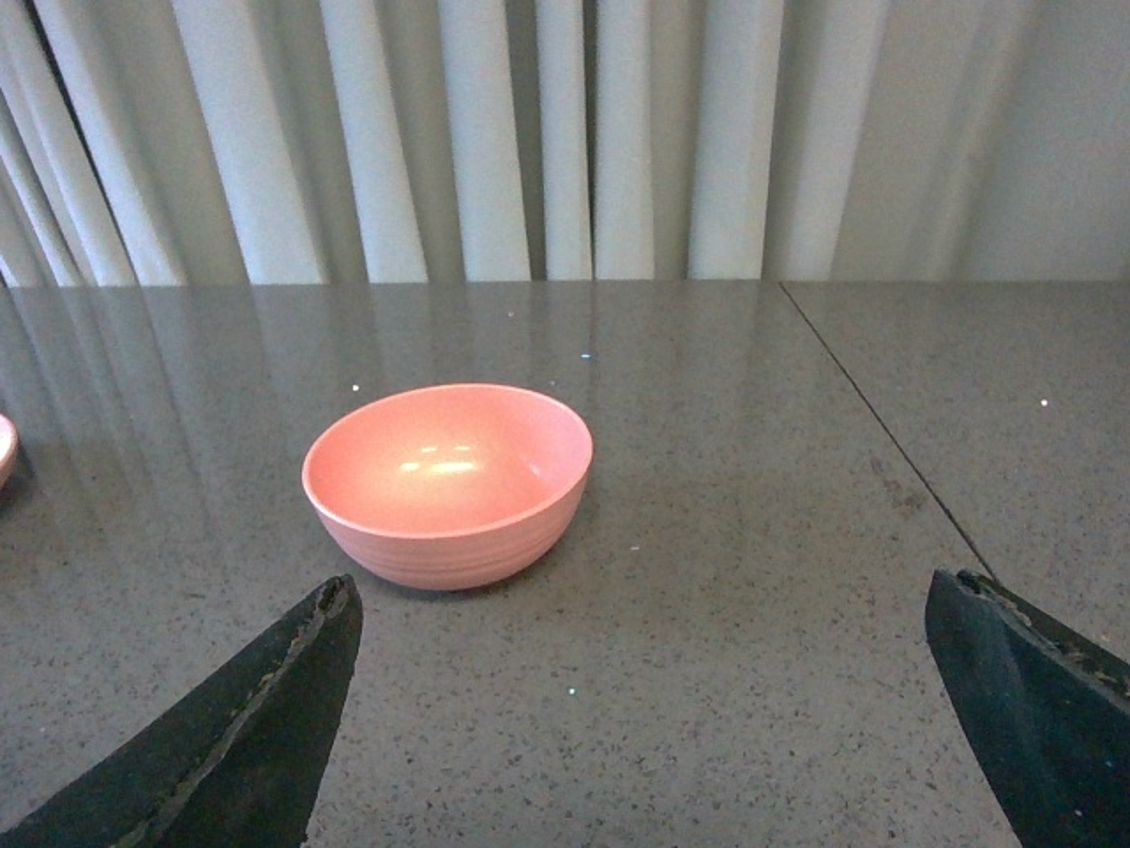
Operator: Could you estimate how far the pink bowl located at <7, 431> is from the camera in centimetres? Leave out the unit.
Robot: 39.7
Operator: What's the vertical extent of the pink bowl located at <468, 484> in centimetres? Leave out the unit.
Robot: 5.8
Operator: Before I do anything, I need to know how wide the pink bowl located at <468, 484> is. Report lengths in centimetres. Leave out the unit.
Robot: 12.1
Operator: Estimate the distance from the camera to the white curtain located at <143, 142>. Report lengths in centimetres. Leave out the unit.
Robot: 66.6
